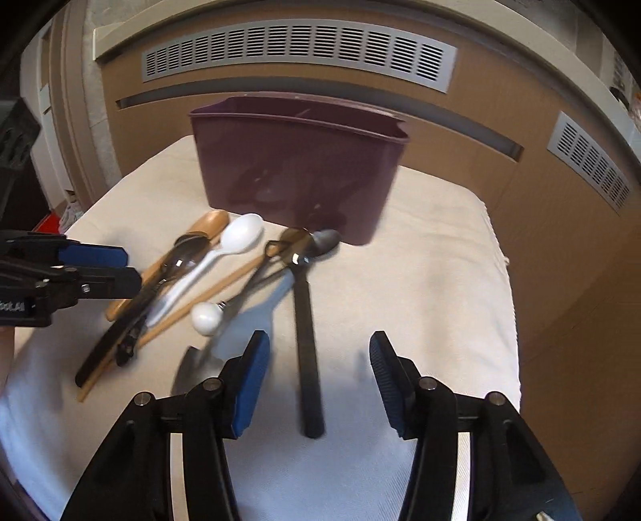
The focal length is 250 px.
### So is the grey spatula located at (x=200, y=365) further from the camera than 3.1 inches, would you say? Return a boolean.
True

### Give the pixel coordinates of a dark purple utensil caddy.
(x=297, y=168)

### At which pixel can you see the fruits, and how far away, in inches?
I can't tell, because I don't see any fruits.

